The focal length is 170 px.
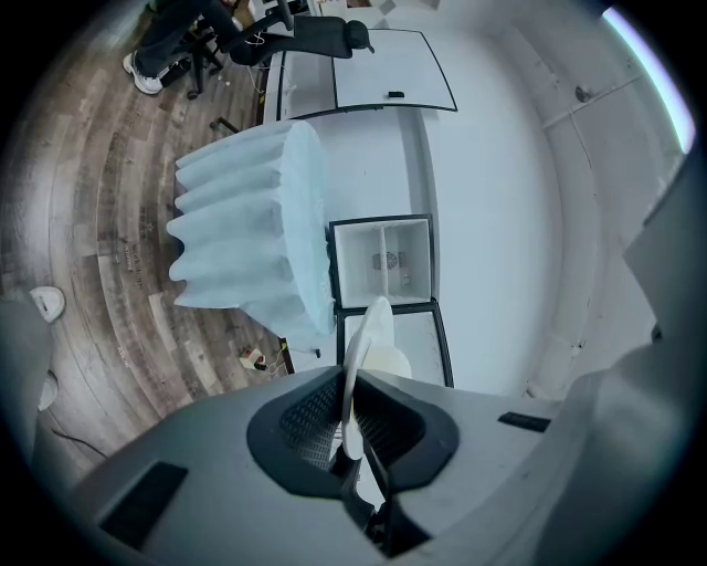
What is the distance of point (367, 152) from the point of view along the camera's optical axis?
113.2cm

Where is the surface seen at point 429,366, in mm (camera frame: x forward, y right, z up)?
(563, 286, -318)

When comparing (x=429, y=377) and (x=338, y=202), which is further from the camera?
(x=338, y=202)

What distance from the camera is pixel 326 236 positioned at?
2.355ft

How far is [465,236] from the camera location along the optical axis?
3.624ft

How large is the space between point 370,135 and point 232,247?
142.0cm

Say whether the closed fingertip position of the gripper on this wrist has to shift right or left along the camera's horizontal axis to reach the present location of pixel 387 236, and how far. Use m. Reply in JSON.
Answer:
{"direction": "right", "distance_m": 0.173}

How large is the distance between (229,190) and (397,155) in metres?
1.311

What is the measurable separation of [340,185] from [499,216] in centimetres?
132.0

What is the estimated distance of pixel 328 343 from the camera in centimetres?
147.6

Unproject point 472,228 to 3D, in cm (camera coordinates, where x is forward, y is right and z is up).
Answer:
(109.0, 91.0, 42.0)

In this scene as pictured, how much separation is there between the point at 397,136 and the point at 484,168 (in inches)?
30.12

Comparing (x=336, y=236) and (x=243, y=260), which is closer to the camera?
(x=243, y=260)

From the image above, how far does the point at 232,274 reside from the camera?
37.3cm

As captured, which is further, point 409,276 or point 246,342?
point 246,342

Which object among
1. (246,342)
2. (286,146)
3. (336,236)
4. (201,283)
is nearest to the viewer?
(286,146)

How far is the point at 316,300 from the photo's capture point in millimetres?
515

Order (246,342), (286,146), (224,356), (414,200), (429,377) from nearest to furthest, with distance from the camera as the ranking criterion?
(286,146)
(429,377)
(224,356)
(246,342)
(414,200)

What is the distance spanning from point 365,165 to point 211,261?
1.266m

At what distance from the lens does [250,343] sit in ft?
3.509

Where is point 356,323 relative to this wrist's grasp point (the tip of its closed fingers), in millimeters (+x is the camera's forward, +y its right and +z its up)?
(562, 3, -113)

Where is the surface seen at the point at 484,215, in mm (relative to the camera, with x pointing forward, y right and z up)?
(1064, 1030, 536)

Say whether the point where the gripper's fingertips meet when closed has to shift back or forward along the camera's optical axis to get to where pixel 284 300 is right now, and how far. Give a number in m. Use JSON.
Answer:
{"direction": "forward", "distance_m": 0.298}

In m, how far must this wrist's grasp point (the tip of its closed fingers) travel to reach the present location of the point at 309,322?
0.394

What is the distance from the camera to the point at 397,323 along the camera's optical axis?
65.6 centimetres

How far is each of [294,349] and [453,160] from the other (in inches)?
84.25

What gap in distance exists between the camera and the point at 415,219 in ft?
2.164
